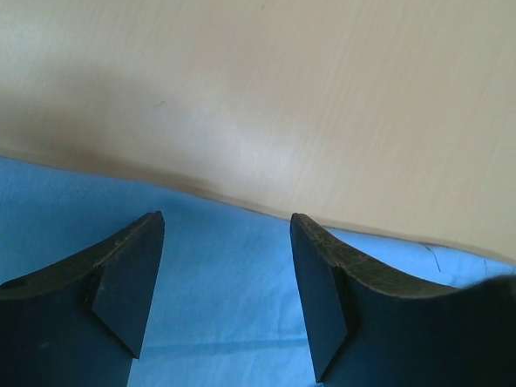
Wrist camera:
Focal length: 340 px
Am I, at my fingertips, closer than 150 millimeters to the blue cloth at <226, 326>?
Yes
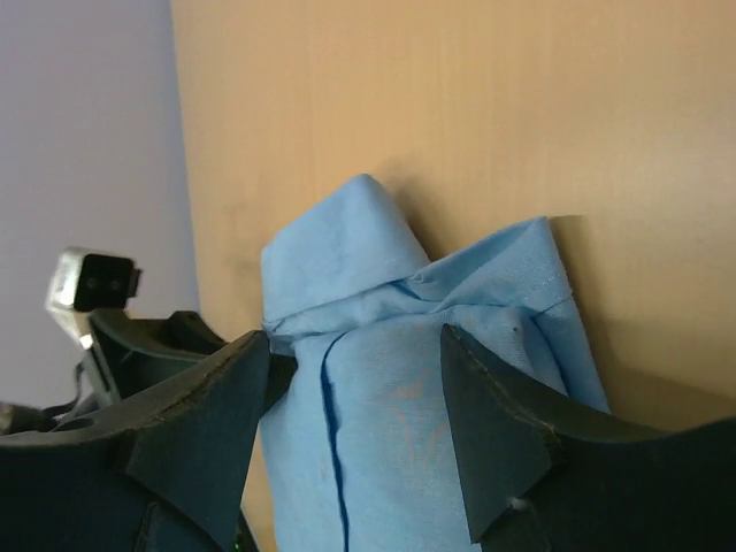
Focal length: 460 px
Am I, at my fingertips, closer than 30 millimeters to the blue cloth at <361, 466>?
No
